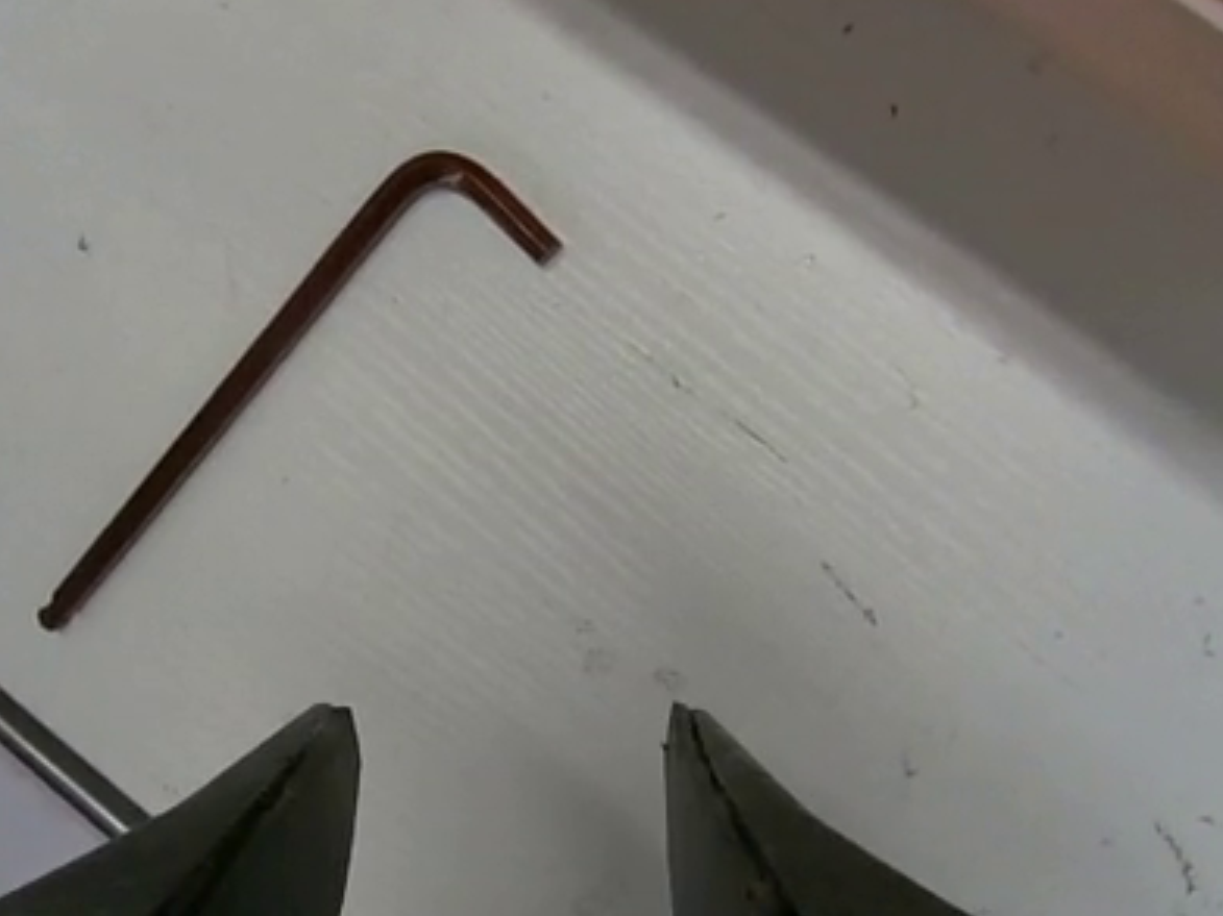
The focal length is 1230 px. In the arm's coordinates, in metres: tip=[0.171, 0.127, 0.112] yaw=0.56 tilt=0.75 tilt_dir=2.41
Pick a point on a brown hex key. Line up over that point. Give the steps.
Brown hex key: pixel (439, 170)
Where the gripper would land: (658, 596)
Gap right in the image ≈ -0.045 m
Gap up in the image ≈ 0.083 m
Image right, in the arm's axes = (cos(yaw), sin(yaw)) = (cos(0.56), sin(0.56)) = (0.847, 0.531)
Image up, in the arm's axes = (-sin(yaw), cos(yaw)) = (-0.531, 0.847)
Move = gap right × image right + gap up × image up = -0.045 × (0.847, 0.531) + 0.083 × (-0.531, 0.847) = (-0.082, 0.046) m
New position = tip + move = (0.171, 0.127) + (-0.082, 0.046) = (0.089, 0.173) m
Distance to move = √((-0.082)² + 0.046²) = 0.094 m
Lined up before moving (within 0.02 m)? 0.094 ≥ 0.02, so no
